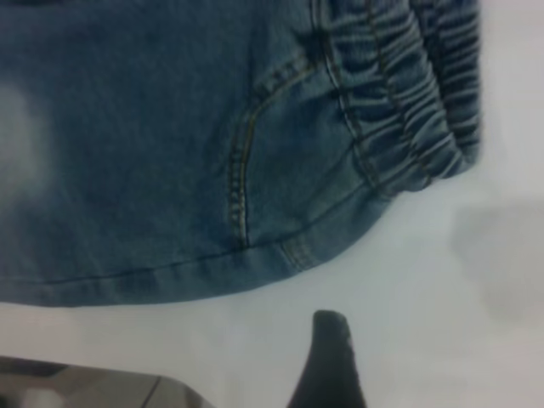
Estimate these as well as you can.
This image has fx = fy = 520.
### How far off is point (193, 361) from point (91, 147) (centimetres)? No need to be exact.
15 centimetres

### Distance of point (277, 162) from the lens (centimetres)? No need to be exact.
26 centimetres

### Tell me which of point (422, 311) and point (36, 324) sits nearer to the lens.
point (422, 311)

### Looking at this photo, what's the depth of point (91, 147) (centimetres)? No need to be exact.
32 centimetres

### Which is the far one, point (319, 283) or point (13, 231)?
point (13, 231)

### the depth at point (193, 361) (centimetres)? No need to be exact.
33 centimetres

